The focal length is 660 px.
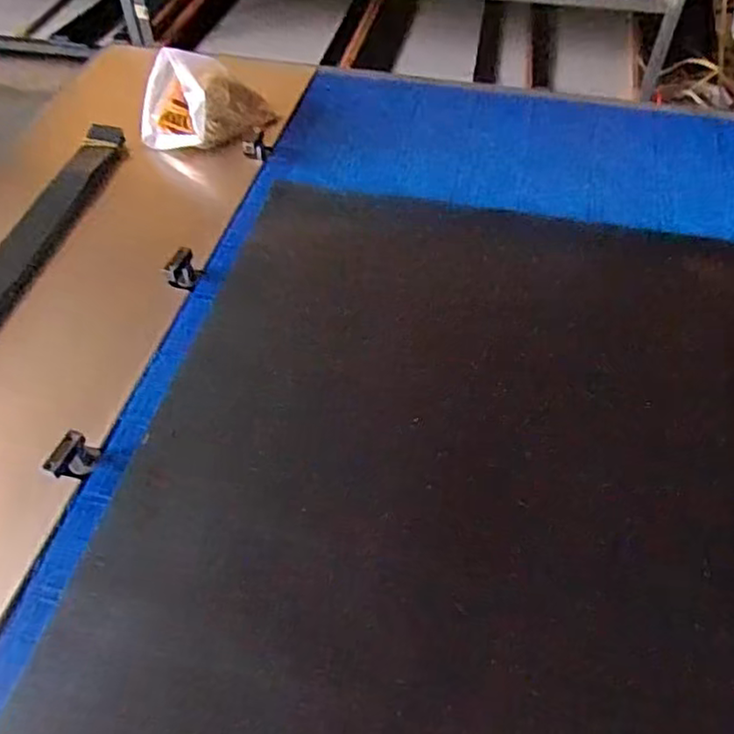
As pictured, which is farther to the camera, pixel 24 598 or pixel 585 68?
pixel 585 68

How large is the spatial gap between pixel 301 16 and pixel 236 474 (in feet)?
6.168

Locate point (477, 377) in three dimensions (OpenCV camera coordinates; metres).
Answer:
(0.149, 0.014, 0.892)

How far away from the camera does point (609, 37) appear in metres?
2.078

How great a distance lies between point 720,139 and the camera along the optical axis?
1.077m

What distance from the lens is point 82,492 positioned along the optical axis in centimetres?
69.1

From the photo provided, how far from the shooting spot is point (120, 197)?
1.007 m

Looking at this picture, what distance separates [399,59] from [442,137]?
1.315 metres

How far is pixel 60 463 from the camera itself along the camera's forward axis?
683 millimetres

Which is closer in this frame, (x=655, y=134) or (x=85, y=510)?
(x=85, y=510)

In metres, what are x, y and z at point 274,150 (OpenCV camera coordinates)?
(-0.147, -0.345, 1.056)

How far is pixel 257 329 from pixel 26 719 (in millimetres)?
465

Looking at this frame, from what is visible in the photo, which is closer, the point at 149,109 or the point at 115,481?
the point at 115,481

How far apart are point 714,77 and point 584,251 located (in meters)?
1.562

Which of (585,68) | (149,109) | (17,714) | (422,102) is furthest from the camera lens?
(585,68)

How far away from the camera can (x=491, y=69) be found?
216.3 cm

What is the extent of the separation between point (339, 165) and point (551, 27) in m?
1.434

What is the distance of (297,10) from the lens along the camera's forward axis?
2145mm

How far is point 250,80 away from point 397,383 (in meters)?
0.572

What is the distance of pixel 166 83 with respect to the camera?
1.011 m

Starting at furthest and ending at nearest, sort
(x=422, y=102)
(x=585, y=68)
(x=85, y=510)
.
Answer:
1. (x=585, y=68)
2. (x=422, y=102)
3. (x=85, y=510)

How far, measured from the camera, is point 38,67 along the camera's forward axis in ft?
8.160

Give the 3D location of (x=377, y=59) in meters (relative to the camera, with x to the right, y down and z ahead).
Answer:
(0.037, -1.042, 2.252)
